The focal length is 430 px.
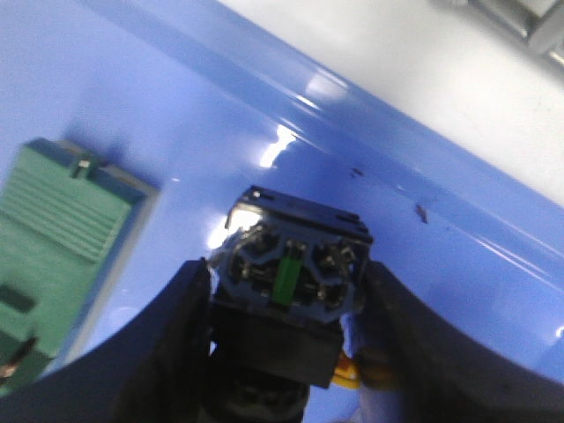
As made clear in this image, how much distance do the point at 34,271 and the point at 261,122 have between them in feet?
0.336

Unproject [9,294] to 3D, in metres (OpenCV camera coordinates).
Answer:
(-0.102, 0.038, 0.163)

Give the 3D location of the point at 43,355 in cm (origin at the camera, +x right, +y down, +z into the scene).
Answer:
(-9.0, 6.1, 16.4)

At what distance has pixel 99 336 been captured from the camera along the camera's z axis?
200 mm

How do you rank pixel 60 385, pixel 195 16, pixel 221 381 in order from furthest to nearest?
pixel 195 16, pixel 221 381, pixel 60 385

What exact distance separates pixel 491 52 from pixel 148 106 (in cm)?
13.7

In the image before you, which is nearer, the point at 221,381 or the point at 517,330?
the point at 221,381

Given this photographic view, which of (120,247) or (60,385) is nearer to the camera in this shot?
(60,385)

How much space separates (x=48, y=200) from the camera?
0.516 ft

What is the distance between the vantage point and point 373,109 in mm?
146

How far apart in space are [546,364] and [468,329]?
3.7 cm

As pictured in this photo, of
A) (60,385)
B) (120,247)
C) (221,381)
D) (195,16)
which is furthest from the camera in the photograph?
(120,247)

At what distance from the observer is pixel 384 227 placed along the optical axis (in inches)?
7.02

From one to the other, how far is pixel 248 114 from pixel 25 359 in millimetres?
124

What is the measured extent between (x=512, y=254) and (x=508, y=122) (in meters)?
0.052

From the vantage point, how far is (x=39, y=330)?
6.55 inches

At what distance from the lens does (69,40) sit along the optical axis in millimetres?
175

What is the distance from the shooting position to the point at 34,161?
155 mm

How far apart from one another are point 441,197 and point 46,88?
16.3 cm

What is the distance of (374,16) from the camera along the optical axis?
0.552 feet

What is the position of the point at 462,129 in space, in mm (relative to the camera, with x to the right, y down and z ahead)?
(71, -25, 173)

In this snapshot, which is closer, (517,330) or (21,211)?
(21,211)

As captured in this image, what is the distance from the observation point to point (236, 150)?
0.583ft
